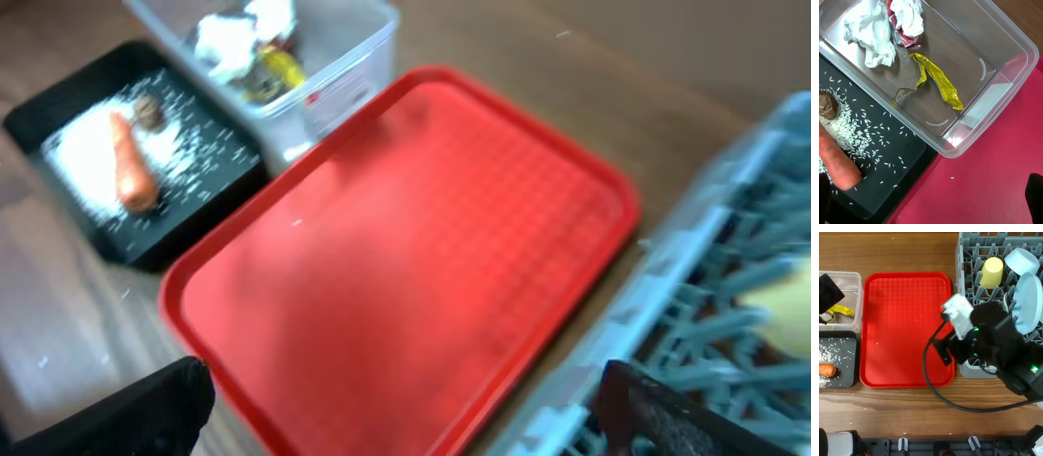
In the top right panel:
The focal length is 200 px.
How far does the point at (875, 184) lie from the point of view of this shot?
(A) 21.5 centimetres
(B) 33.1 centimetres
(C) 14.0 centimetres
(B)
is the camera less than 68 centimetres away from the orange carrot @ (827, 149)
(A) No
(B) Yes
(B)
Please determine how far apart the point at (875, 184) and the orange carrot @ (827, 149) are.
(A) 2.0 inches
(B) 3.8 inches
(B)
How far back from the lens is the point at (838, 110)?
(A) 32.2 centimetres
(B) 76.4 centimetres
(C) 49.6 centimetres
(A)
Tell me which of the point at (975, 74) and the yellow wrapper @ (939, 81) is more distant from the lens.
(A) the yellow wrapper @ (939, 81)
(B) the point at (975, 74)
(B)
